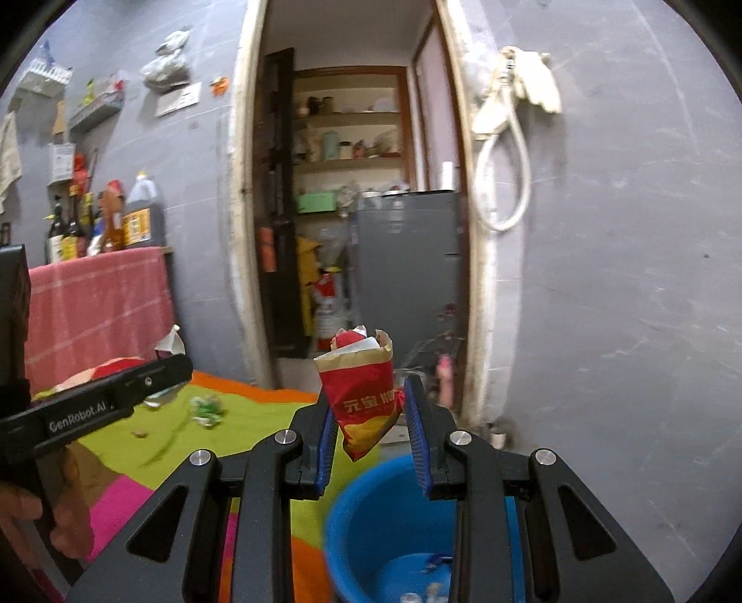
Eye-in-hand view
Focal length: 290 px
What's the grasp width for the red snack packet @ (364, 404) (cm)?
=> Maybe 2.4 cm.
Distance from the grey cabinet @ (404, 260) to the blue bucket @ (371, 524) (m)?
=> roughly 0.991 m
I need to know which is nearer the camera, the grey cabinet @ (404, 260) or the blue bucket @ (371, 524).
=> the blue bucket
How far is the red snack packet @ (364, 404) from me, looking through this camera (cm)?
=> Close to 9.8 cm.
